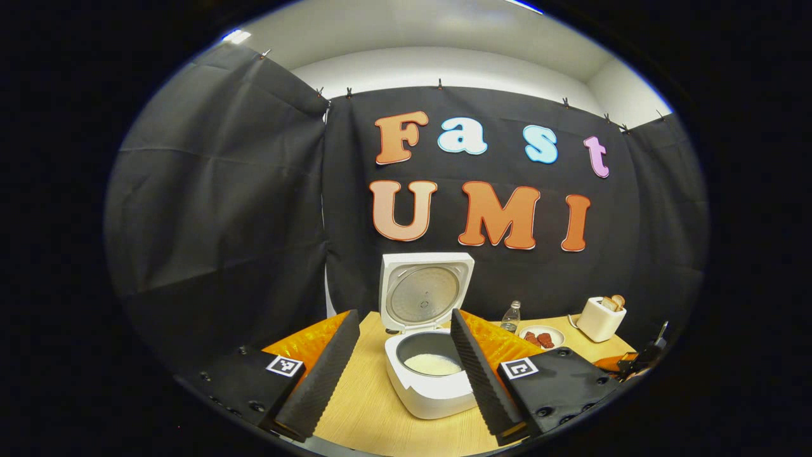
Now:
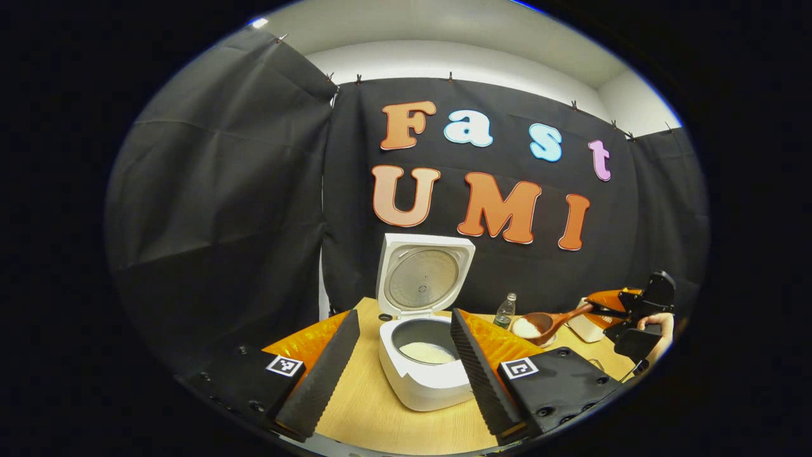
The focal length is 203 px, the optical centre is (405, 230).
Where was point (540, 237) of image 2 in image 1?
[542, 241]
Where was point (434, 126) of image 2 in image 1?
[427, 137]
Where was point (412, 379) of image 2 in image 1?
[417, 391]
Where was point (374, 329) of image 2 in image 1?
[380, 343]
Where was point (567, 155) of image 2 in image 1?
[563, 155]
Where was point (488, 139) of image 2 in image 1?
[483, 146]
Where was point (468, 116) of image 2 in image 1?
[461, 124]
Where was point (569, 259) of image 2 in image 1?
[573, 261]
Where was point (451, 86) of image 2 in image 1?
[442, 93]
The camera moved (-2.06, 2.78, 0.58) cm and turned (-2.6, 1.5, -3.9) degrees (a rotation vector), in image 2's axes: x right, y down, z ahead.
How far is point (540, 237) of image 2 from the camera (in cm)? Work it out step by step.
Same point in image 1: (542, 241)
Lens distortion: too large to triangulate
Depth ~ 78.7 cm
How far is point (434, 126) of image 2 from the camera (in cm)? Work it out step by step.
Same point in image 1: (427, 137)
Lens distortion: too large to triangulate
Depth ~ 84.0 cm
